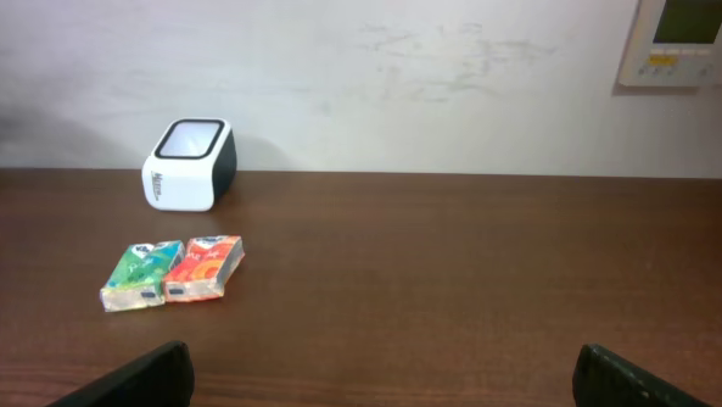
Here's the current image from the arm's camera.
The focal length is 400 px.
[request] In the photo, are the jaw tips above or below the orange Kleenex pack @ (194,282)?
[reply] below
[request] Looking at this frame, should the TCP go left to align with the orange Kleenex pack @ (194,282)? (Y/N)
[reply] Y
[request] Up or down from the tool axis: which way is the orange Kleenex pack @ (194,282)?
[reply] down
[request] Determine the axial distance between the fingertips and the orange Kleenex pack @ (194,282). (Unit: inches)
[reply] ~8.7 inches
